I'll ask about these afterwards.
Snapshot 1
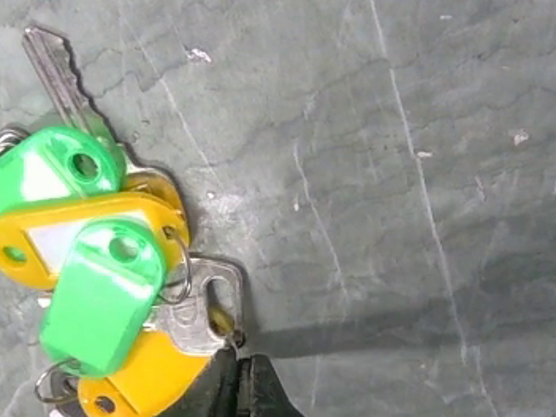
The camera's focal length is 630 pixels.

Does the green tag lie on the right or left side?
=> left
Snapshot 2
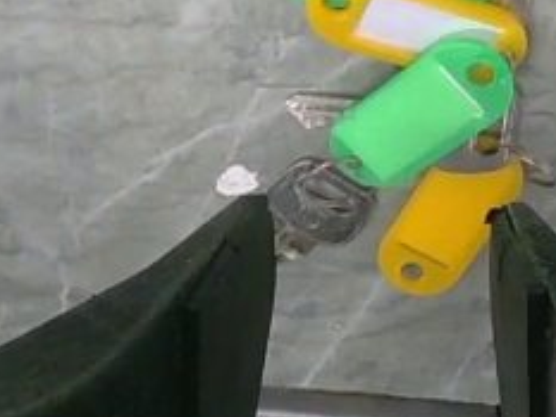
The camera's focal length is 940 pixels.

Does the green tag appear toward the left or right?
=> right
